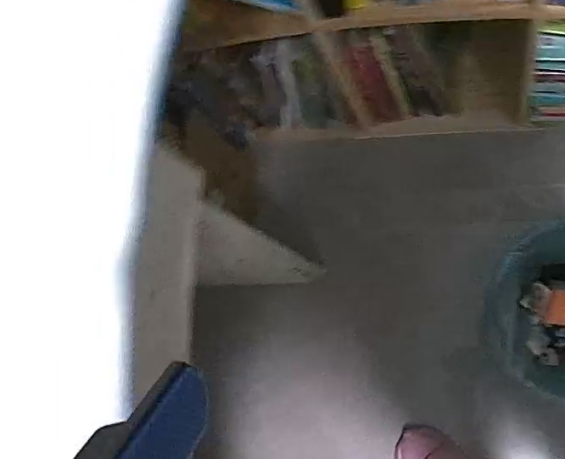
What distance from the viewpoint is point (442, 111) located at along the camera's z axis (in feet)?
3.079

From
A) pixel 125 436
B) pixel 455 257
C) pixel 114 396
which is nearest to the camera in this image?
pixel 125 436

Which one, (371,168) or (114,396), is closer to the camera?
(114,396)

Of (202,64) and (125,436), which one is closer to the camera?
(125,436)

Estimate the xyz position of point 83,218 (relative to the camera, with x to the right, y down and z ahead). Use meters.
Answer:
(-0.092, -0.005, 0.227)

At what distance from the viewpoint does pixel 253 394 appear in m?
0.968

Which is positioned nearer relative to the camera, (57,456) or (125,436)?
(125,436)

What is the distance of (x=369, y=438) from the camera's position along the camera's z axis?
88.1 cm

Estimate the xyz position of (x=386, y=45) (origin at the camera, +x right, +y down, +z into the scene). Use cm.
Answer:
(14.8, -28.0, 75.1)

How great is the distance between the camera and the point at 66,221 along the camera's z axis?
0.230 meters

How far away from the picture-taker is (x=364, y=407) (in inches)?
35.33

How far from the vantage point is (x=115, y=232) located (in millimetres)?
222

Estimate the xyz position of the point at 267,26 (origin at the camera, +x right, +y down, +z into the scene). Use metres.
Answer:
(-0.030, -0.275, 0.684)

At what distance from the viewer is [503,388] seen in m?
0.823

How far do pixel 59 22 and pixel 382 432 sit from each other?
2.721 ft

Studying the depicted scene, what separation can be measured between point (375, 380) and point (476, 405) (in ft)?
0.609

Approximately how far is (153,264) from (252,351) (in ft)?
2.181

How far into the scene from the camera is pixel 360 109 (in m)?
0.916

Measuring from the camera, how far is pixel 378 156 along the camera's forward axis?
0.995 metres

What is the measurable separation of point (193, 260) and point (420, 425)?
0.629 m

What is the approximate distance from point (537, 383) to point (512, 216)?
1.255 feet

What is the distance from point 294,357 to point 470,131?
0.546 metres

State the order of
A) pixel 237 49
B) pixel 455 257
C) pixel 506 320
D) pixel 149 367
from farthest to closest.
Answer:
pixel 455 257 > pixel 237 49 > pixel 506 320 > pixel 149 367
